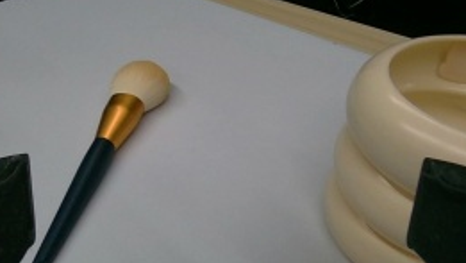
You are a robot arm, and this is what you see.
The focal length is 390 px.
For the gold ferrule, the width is 1.0 inches.
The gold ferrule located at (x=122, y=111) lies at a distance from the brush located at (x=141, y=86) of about 1.1 inches.
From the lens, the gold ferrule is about 11.4 inches away.
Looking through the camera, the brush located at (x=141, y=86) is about 12.0 inches away.
